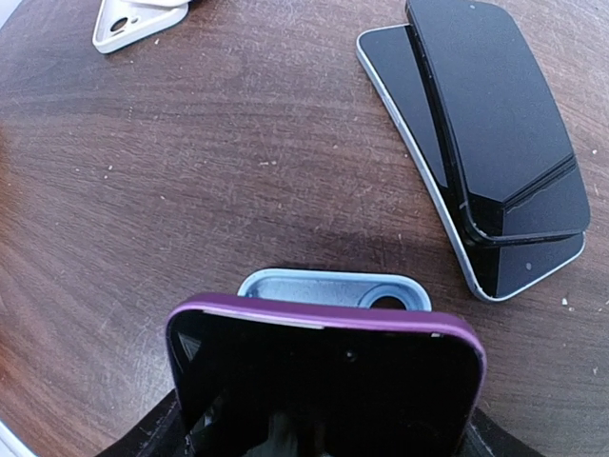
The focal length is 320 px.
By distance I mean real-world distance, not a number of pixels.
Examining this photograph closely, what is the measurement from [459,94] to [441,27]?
47 millimetres

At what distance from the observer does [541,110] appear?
0.124 metres

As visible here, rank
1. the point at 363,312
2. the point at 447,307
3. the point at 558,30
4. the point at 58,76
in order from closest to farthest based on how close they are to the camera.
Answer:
the point at 363,312 < the point at 447,307 < the point at 558,30 < the point at 58,76

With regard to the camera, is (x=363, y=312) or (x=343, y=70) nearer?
(x=363, y=312)

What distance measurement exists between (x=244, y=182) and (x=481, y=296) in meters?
0.114

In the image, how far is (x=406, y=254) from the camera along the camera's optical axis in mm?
130

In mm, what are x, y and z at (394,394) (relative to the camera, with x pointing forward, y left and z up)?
(62, -18, -36)

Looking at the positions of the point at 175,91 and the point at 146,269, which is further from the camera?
the point at 175,91

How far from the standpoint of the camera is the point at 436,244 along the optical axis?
130 millimetres

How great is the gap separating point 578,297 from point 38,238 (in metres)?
0.301

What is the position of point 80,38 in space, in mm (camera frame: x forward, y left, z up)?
(193, 193, 159)

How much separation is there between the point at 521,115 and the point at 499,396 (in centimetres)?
12.8

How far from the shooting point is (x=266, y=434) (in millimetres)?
69

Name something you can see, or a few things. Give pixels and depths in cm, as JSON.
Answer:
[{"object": "light blue phone case", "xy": [334, 288], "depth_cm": 12.5}, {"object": "purple-edged phone", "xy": [324, 380], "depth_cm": 6.3}]

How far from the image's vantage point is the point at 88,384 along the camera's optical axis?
128mm

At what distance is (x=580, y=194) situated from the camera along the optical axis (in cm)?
11.3

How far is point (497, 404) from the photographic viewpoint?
11.0 centimetres

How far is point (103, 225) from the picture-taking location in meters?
0.147
